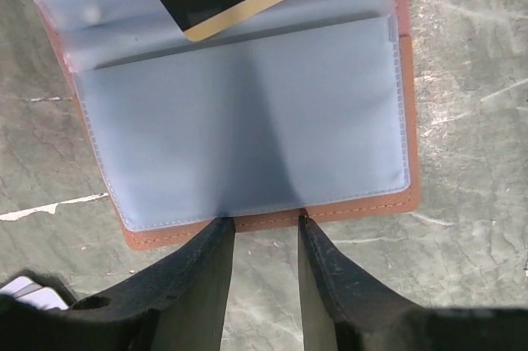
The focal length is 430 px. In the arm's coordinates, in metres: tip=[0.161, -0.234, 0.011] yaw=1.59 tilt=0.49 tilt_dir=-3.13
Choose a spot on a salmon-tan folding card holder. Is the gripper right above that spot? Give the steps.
Salmon-tan folding card holder: pixel (252, 122)
Going straight down, the gripper lands at: (263, 224)
Offset right in the picture ≈ -0.003 m
Offset up in the picture ≈ 0.038 m
Picture right, in the arm's axes = (cos(yaw), sin(yaw)) = (cos(1.59), sin(1.59)) = (-0.019, 1.000)
Picture up, in the arm's axes = (-sin(yaw), cos(yaw)) = (-1.000, -0.019)
Move = offset right × picture right + offset up × picture up = -0.003 × (-0.019, 1.000) + 0.038 × (-1.000, -0.019) = (-0.038, -0.004) m
Goal = tip + move = (0.161, -0.234) + (-0.038, -0.004) = (0.123, -0.238) m
Length of the move = √((-0.038)² + (-0.004)²) = 0.038 m
Lined up (within 0.02 m)? 0.038 ≥ 0.02, so no
